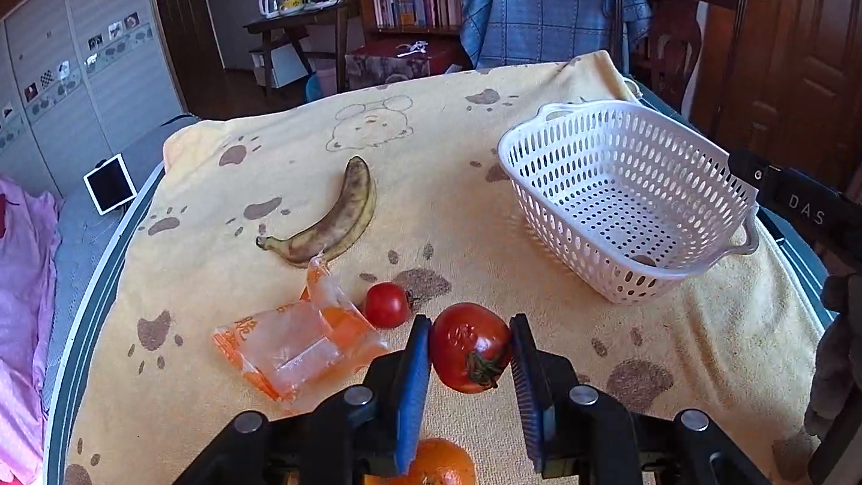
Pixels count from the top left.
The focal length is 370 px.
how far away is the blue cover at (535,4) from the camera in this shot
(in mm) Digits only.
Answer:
1038
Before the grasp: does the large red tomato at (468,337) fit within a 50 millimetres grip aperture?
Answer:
Yes.
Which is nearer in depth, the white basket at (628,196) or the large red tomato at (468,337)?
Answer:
large red tomato
